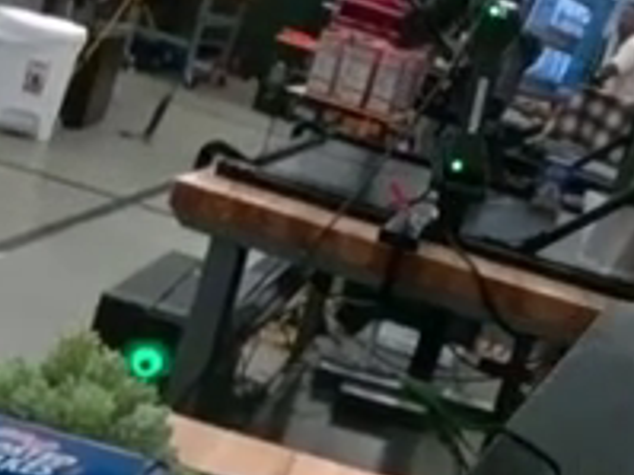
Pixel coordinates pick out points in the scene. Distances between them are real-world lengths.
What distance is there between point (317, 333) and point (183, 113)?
114.53 inches

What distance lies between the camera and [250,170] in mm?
1775

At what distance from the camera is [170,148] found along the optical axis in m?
5.621

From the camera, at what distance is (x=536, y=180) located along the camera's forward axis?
7.649 ft

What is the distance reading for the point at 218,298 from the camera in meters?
1.664

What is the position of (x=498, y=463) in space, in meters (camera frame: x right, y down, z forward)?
(0.012, 0.015, 0.069)

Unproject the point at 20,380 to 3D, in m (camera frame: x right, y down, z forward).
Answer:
(-0.113, 0.056, 0.453)

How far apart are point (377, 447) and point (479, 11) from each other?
1.161 m

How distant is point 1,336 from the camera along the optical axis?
3.058 metres

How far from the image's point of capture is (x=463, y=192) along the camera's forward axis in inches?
67.41

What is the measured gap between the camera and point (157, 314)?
210.8 cm

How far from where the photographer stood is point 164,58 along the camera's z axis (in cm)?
564.2

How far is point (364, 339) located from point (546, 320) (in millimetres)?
1578

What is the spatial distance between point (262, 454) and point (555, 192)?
1590 mm

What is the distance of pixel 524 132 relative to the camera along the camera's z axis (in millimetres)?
2588

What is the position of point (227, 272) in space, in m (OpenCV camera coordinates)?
(-0.126, 0.052, 1.653)

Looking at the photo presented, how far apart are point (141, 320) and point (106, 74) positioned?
3.622 m
